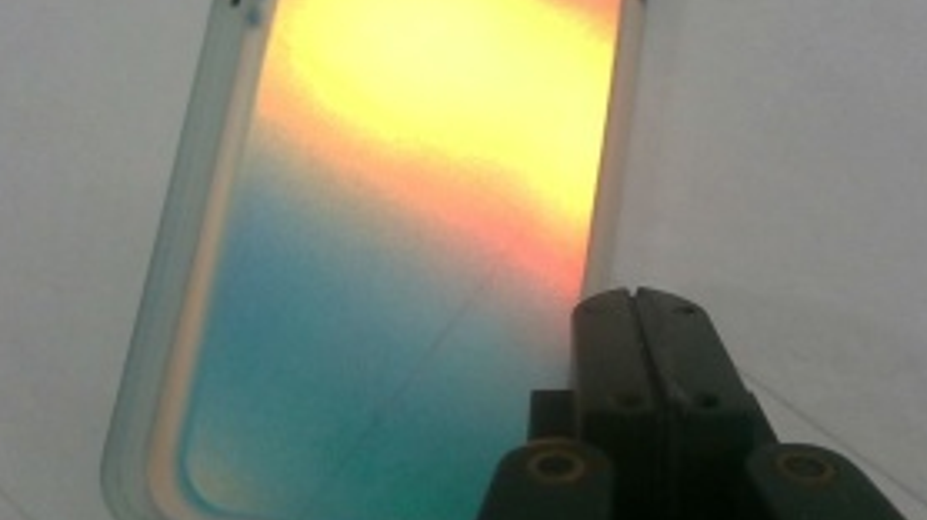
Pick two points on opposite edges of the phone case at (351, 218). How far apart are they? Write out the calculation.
Physical span: about 7.8 cm
Edges: (175, 176), (590, 276)
Apparent span = sqrt((590 - 175)^2 + (276 - 176)^2) = 427 px
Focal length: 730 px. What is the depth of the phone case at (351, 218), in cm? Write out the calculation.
Depth = focal length * physical span / apparent span = 730 * 7.8 / 427 = 13.3 cm
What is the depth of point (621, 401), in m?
0.078
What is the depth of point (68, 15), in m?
0.138
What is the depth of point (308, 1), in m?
0.132
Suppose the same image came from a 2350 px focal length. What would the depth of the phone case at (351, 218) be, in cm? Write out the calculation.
Depth = focal length * physical span / apparent span = 2350 * 7.8 / 427 = 42.9 cm
